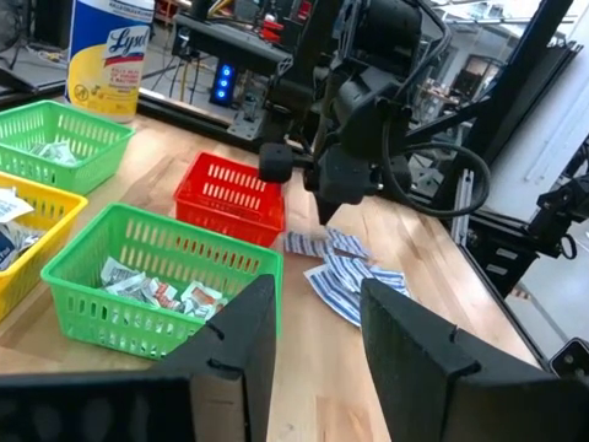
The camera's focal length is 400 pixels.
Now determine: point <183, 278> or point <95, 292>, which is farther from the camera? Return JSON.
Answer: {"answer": "point <183, 278>"}
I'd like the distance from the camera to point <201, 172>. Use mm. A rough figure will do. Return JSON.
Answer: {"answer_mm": 489}
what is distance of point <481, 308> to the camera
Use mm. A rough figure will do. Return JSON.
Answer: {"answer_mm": 534}
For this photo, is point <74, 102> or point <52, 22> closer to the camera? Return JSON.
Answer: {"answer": "point <74, 102>"}
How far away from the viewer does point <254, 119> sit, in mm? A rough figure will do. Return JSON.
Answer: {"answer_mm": 806}
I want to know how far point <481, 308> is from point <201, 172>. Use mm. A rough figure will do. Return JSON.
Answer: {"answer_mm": 409}
